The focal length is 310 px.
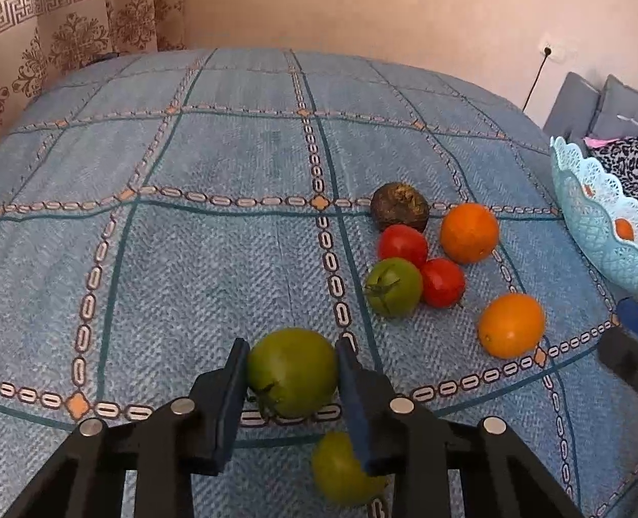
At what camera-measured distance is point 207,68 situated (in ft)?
1.05

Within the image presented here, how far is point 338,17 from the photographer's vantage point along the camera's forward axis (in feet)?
2.83

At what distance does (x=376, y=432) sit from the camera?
0.234ft

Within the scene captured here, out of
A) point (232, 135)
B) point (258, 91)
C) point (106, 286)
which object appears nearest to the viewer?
point (106, 286)

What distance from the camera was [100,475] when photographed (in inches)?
1.77

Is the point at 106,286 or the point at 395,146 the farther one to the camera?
the point at 395,146

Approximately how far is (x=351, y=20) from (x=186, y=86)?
0.93 meters

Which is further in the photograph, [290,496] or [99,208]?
[99,208]

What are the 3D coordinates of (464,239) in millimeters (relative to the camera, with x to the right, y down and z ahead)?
(86, -12, 171)

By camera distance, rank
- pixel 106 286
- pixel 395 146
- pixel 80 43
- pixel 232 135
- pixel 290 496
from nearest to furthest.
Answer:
pixel 290 496 → pixel 106 286 → pixel 232 135 → pixel 395 146 → pixel 80 43

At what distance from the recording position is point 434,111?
1.115 ft

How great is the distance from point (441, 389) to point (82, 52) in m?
0.70

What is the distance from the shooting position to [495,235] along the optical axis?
173 millimetres

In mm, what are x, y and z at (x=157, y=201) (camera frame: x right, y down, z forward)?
(-97, -35, 169)

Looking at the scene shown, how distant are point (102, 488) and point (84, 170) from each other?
0.22 metres

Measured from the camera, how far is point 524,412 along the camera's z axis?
5.17 inches

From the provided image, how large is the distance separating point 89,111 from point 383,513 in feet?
1.30

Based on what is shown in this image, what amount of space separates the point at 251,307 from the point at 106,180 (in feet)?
0.47

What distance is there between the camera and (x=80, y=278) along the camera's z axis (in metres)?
0.13

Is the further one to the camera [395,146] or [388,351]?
[395,146]

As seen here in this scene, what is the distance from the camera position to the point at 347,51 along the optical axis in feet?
3.18

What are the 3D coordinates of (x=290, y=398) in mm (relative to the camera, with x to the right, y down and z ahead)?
(-9, 47, 98)

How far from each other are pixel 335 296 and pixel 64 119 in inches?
12.80
